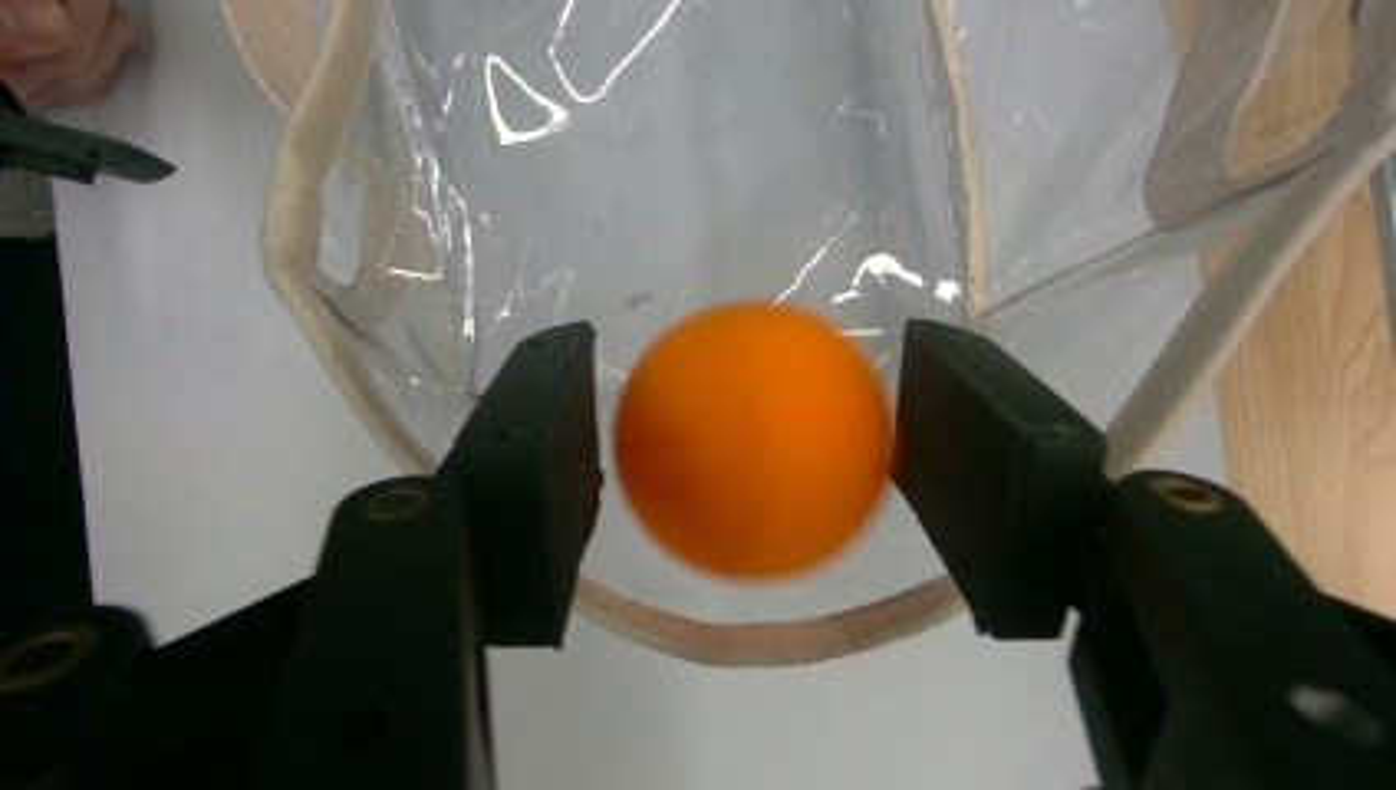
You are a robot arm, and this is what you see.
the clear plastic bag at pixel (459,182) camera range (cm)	31.1
